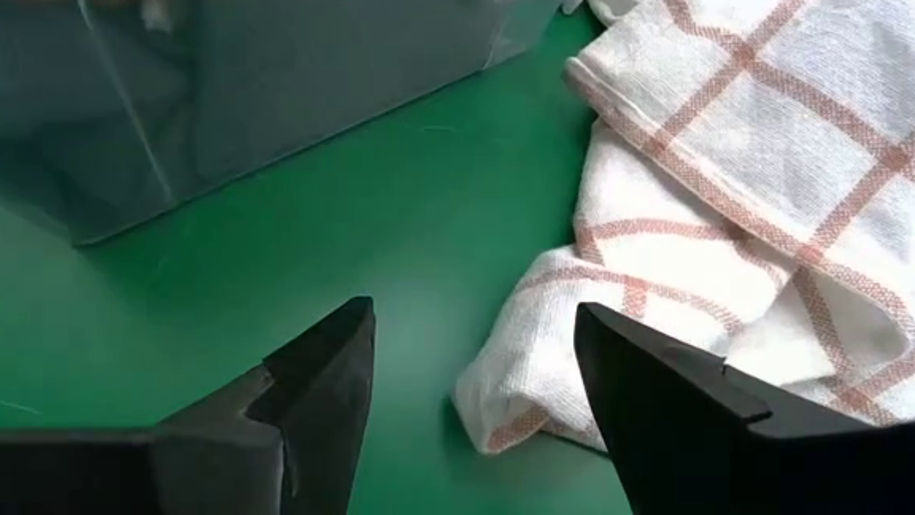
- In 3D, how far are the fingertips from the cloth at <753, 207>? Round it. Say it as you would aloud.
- six inches
